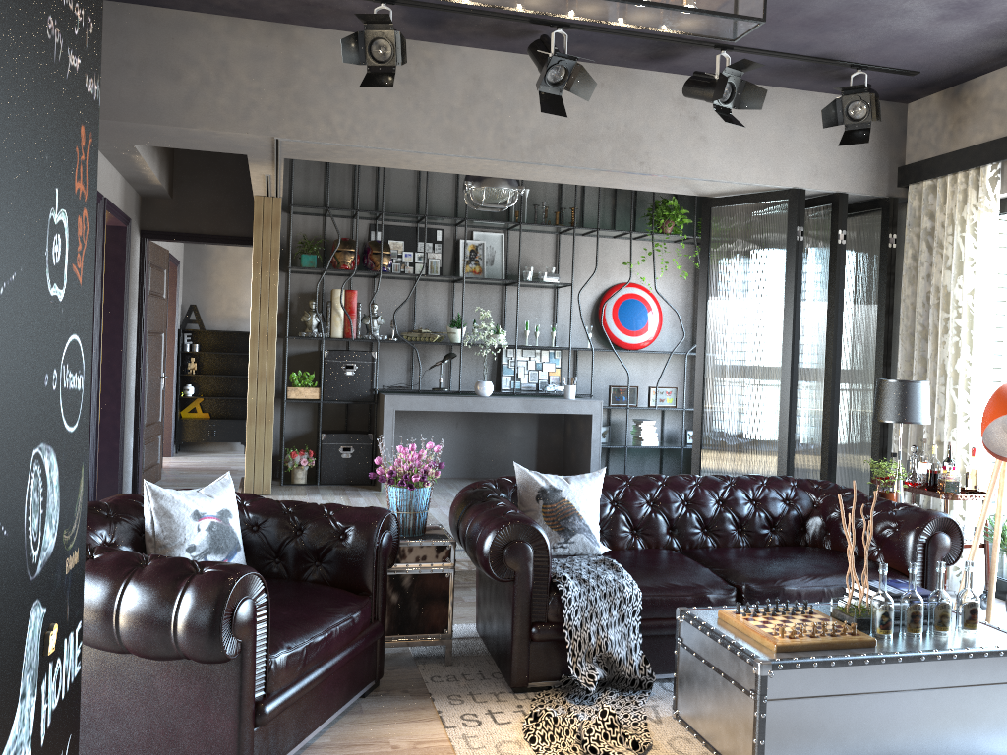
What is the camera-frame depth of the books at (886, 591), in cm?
369.5
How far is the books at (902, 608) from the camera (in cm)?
368.4
